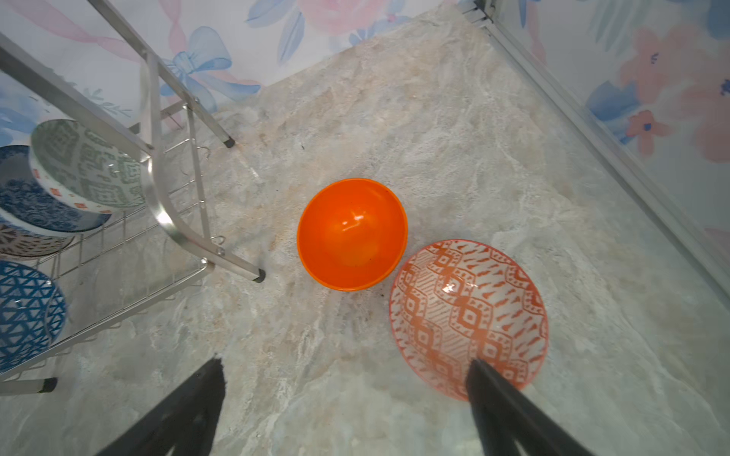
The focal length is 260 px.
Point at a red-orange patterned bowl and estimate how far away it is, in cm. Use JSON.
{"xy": [468, 316], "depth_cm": 25.1}
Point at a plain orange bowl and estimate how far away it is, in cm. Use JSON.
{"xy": [351, 233], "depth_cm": 29.4}
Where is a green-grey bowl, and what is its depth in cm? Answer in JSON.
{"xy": [86, 166], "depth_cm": 34.0}
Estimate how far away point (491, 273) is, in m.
0.237
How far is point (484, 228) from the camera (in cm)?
28.7
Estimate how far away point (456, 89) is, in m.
0.369
